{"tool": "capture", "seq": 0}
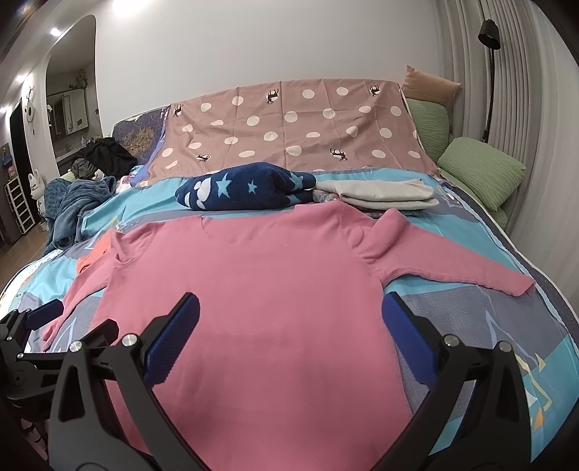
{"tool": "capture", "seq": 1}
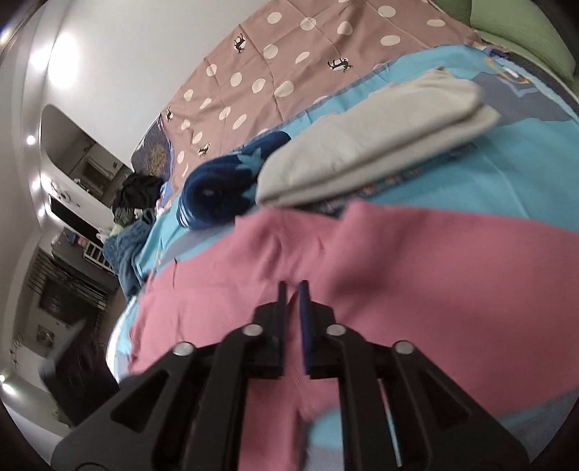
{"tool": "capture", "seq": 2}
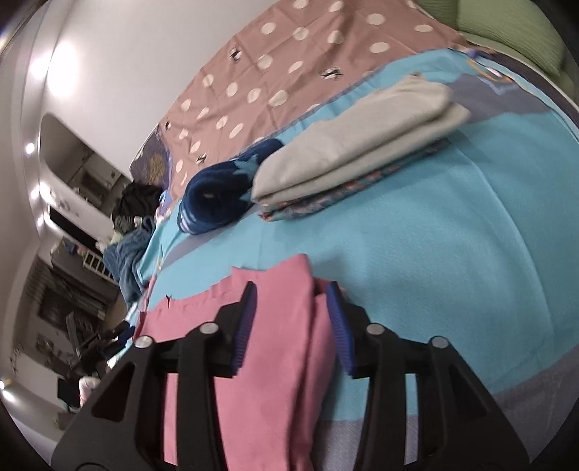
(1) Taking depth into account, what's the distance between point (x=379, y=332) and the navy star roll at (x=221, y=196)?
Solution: approximately 313 mm
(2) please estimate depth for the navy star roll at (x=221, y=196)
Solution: approximately 336 mm
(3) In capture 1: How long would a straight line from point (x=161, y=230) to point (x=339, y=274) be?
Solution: approximately 920 mm
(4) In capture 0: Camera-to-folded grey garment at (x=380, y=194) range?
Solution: approximately 391 mm
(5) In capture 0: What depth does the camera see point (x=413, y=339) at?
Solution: approximately 73 mm
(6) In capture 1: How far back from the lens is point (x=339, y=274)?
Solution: approximately 135 mm
